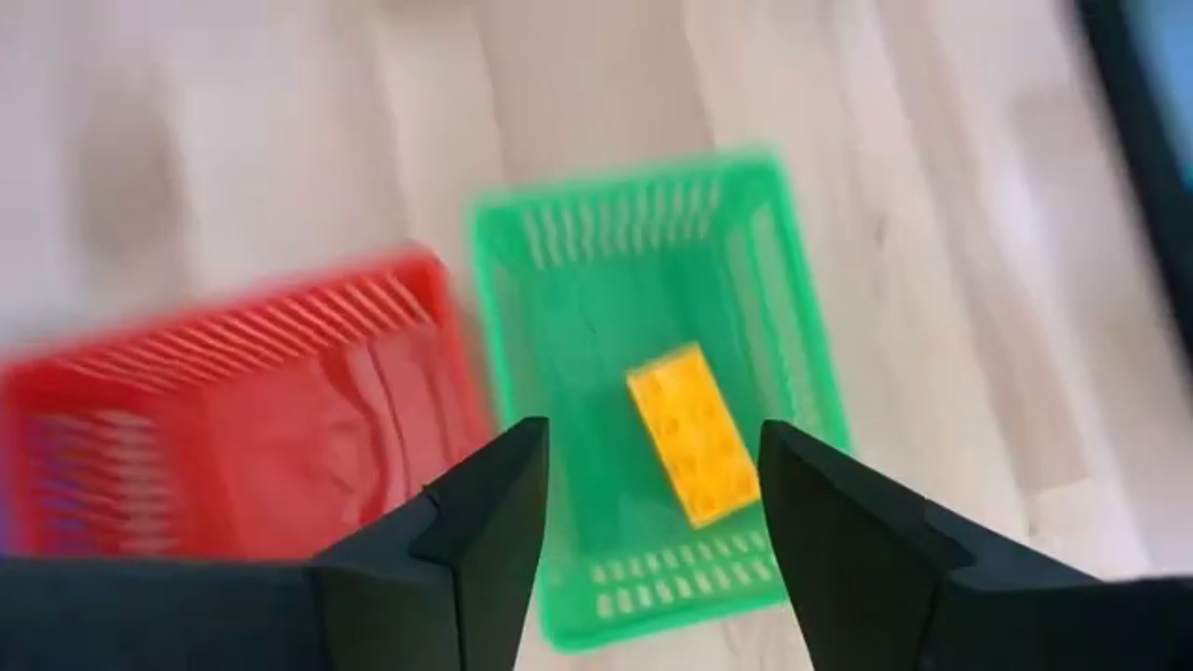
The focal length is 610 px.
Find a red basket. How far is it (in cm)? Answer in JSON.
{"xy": [224, 438], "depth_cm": 25.1}
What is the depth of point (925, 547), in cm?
6.1
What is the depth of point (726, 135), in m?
0.282
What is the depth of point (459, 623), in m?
0.059
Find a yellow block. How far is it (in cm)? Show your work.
Position in the image: (692, 433)
Edge pixels: (658, 359), (730, 513)
Size in pixels = sqrt((730 - 658)^2 + (513 - 359)^2) = 170 px
Actual size: about 6.8 cm
Depth = focal length * actual size / size in pixels = 610 * 6.8 / 170 = 24.4 cm
